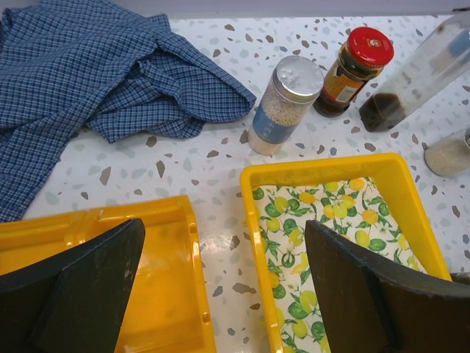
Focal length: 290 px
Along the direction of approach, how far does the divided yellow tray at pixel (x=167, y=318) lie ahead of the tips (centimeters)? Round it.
2 cm in the pointing direction.
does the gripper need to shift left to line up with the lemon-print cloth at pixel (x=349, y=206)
No.
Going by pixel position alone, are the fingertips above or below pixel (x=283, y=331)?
In the photo, the fingertips are above pixel (x=283, y=331).
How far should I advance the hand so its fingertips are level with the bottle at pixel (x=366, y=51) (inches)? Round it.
That'd be 11 in.
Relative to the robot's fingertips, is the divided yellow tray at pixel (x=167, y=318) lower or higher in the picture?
The divided yellow tray at pixel (x=167, y=318) is lower in the picture.
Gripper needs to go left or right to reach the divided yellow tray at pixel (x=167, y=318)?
Hmm, left.
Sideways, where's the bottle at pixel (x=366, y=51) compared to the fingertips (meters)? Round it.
It's 0.18 m right.
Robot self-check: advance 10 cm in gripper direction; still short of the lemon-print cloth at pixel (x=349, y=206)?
Yes.
